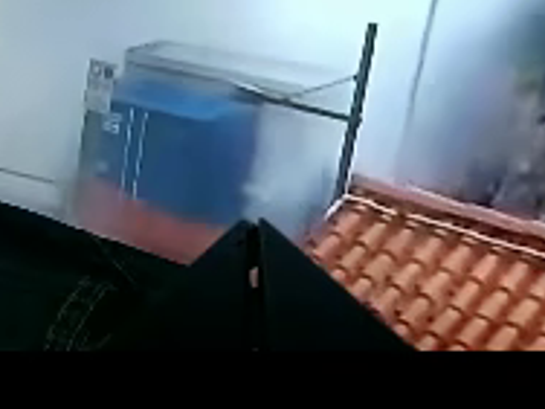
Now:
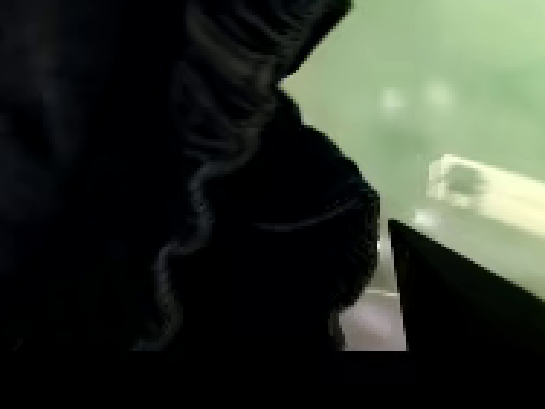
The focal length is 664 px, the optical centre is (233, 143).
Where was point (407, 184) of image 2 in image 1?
out of view
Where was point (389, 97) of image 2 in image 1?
out of view
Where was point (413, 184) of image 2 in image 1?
out of view
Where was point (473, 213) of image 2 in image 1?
out of view
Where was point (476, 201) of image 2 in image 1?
out of view
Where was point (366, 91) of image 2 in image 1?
out of view
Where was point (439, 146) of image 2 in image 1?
out of view
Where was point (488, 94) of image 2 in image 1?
out of view
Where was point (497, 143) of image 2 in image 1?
out of view
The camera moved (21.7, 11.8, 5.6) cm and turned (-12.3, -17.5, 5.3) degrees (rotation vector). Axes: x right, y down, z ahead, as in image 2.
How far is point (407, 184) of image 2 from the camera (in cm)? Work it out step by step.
Same point in image 1: out of view, so can't triangulate
Estimated depth ≈ 28.8 cm
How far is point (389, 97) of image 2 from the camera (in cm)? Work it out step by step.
Same point in image 1: out of view, so can't triangulate
Estimated depth ≈ 28.4 cm
